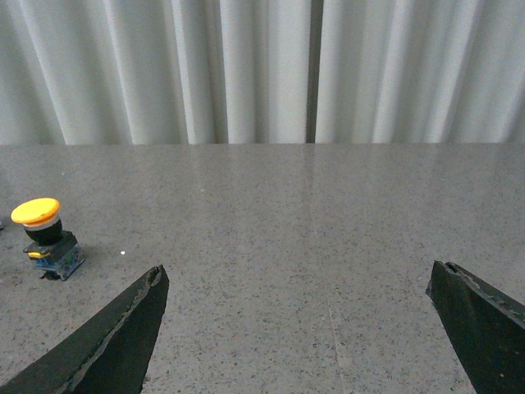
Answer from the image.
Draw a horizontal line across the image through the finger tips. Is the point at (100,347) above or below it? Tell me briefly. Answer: The point at (100,347) appears below the finger tips in the image.
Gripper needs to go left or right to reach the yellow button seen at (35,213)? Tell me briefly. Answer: Left.
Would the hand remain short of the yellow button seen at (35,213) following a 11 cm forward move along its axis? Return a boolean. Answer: true
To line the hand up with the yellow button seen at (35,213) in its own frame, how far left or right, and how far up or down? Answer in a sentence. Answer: Shift 21.6 cm to the left and 8.8 cm down.
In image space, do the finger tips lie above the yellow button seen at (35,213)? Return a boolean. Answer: False.
